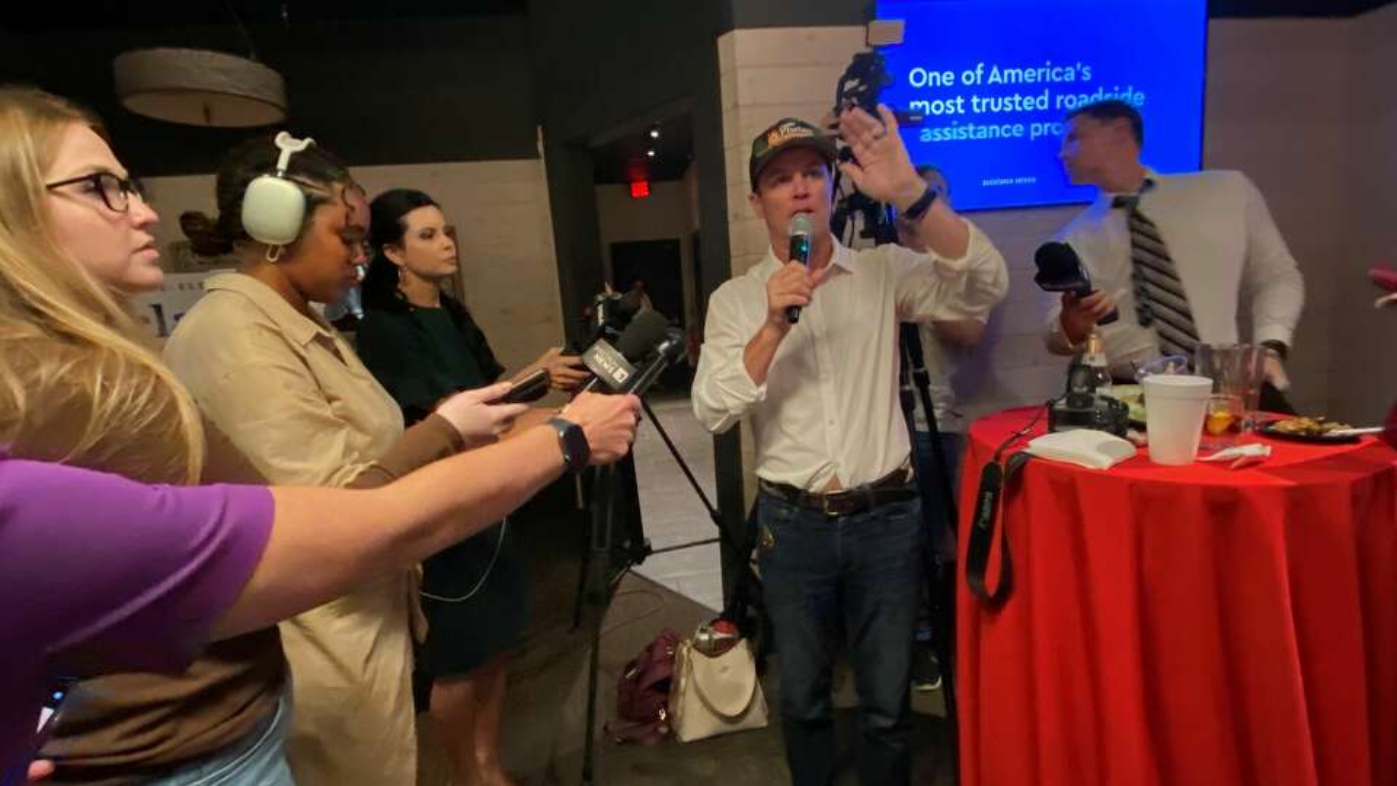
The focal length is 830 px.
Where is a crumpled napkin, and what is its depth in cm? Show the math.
Pixel: (1083, 449)
Endpoints: (1029, 444), (1134, 451)
Span in pixels = √((1134 - 1029)² + (451 - 444)²) = 105 px
True span ≈ 17.0 cm
Depth = focal length × true span / span in pixels = 830 × 17.0 / 105 = 134.4 cm
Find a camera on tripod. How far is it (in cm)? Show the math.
Pixel: (866, 99)
Endpoints: (865, 237), (866, 51)
Span in pixels = √((866 - 865)² + (237 - 51)²) = 186 px
True span ≈ 40.0 cm
Depth = focal length × true span / span in pixels = 830 × 40.0 / 186 = 178.5 cm
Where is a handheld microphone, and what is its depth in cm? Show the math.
Pixel: (799, 252)
Endpoints: (793, 323), (802, 213)
Span in pixels = √((802 - 793)² + (323 - 213)²) = 110 px
True span ≈ 20.1 cm
Depth = focal length × true span / span in pixels = 830 × 20.1 / 110 = 151.7 cm
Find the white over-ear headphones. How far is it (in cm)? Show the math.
Pixel: (275, 201)
Endpoints: (268, 258), (290, 134)
Span in pixels = √((290 - 268)² + (258 - 134)²) = 126 px
True span ≈ 20.0 cm
Depth = focal length × true span / span in pixels = 830 × 20.0 / 126 = 131.7 cm
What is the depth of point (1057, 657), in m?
1.356
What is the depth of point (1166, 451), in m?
1.300
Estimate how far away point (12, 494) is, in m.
0.697
